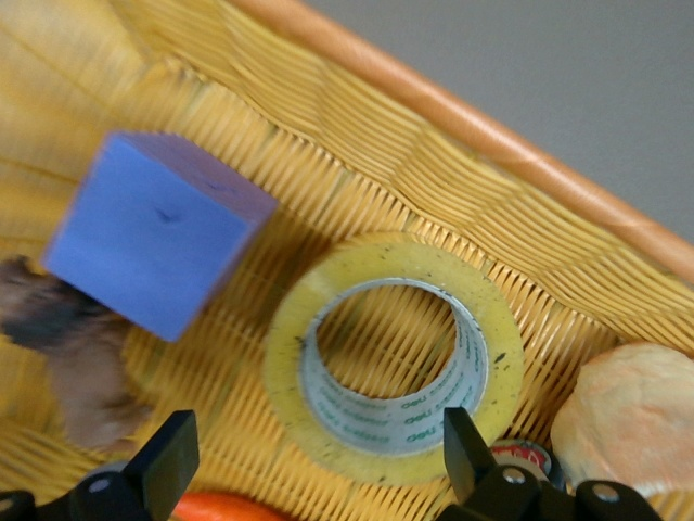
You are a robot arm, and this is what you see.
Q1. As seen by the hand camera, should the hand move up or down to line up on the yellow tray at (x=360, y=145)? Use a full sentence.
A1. In the gripper's camera frame, the direction toward the yellow tray is up.

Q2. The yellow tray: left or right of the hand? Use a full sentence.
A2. Relative to the gripper, the yellow tray is on the right.

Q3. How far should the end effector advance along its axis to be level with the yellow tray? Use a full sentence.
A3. The yellow tray lies ahead of the gripper tips, along the gripper axis, by 3.6 centimeters.

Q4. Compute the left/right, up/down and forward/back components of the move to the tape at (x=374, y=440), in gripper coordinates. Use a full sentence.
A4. Using the gripper's own axes, the move from the fingertips to the tape at (x=374, y=440) is 2.3 centimeters right, 2.8 centimeters down and 3.1 centimeters forward.

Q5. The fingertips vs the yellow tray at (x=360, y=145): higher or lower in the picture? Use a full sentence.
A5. The fingertips are lower in the picture.

